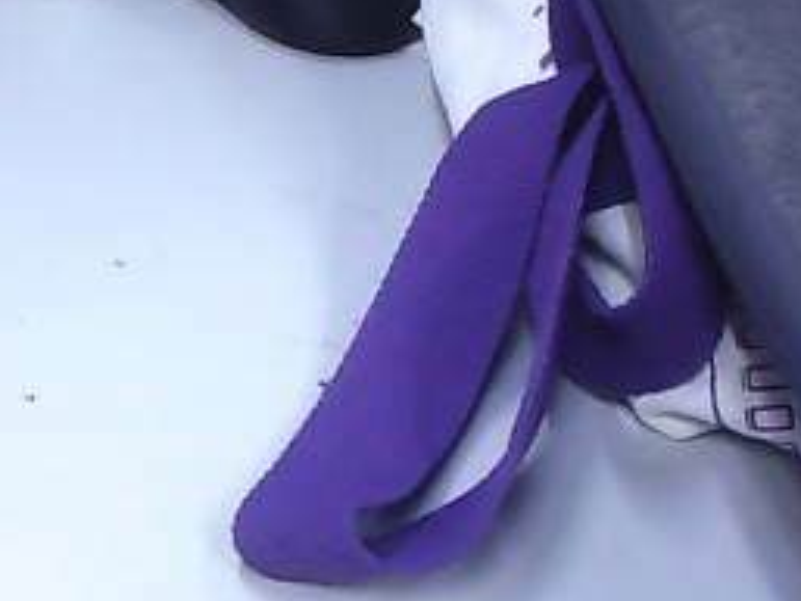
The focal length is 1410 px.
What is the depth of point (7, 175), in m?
0.400
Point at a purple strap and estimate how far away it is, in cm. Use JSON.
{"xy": [562, 144], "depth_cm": 34.1}
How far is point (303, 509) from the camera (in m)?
0.286
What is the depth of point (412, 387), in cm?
31.9
